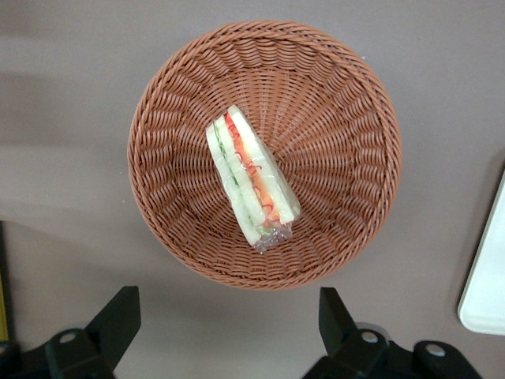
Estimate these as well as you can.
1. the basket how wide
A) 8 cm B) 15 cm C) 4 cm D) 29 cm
D
